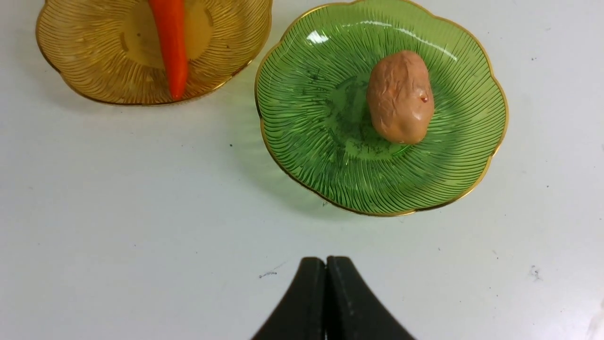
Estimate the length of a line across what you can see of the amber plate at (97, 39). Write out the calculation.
Physical size ≈ 22.3 cm
Edges: (41, 52), (258, 52)
Apparent size = 258 - 41 = 217 px
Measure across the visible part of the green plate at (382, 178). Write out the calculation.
Physical size ≈ 24.6 cm
Edges: (271, 49), (489, 163)
Apparent size = √((489 - 271)² + (163 - 49)²) = 246 px
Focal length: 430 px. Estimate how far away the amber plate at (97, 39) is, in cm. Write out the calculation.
Distance from the camera = focal length · physical size / apparent size = 430 · 22.3 / 217 = 44.2 cm
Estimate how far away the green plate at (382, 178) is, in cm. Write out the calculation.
Distance from the camera = focal length · physical size / apparent size = 430 · 24.6 / 246 = 43.0 cm
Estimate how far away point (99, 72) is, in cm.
46.2
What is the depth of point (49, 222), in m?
0.424
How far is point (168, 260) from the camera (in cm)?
41.2
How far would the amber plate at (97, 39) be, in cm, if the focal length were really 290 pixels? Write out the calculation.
Distance from the camera = focal length · physical size / apparent size = 290 · 22.3 / 217 = 29.8 cm
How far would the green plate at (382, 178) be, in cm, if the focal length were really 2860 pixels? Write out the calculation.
Distance from the camera = focal length · physical size / apparent size = 2860 · 24.6 / 246 = 286.0 cm
